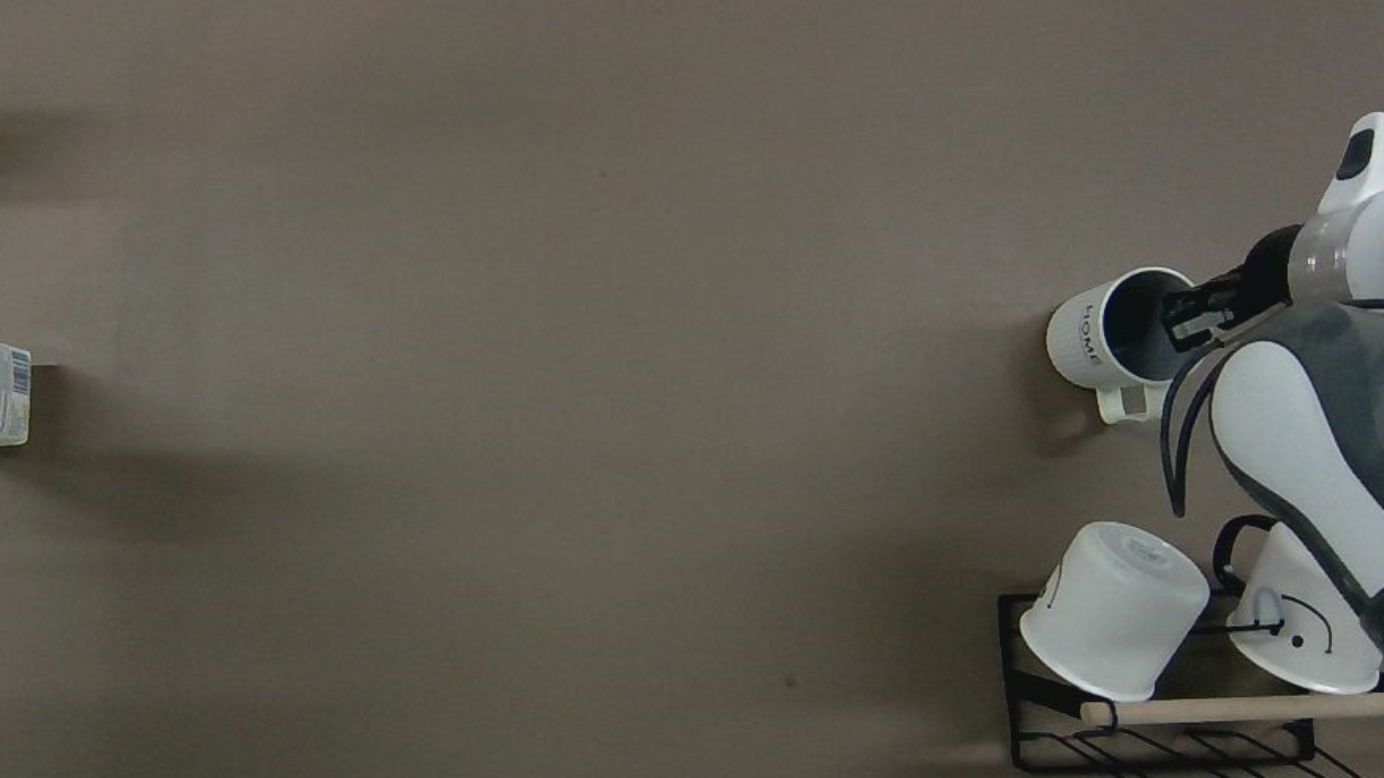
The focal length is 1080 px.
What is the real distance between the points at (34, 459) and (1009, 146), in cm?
81.7
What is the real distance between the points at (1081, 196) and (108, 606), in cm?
83.6
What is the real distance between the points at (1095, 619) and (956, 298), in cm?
28.4
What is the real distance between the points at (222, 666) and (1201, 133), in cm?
89.0
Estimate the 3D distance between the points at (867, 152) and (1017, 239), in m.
0.140
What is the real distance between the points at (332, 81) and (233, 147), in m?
0.098
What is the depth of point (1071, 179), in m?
0.879
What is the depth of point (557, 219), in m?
0.877
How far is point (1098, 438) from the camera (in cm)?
85.2
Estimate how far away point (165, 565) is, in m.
0.842
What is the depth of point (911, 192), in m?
0.879
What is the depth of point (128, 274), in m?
0.869
